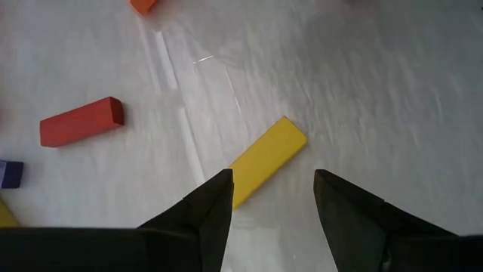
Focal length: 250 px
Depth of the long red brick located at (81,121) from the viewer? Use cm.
21.1 cm.
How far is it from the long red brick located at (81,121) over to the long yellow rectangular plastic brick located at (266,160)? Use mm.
Approximately 165 mm.
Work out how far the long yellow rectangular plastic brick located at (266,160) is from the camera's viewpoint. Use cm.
Estimated at 17.5 cm.
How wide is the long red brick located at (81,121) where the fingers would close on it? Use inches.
The long red brick located at (81,121): about 1.1 in.
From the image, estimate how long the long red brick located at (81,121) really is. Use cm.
Maybe 7.8 cm.
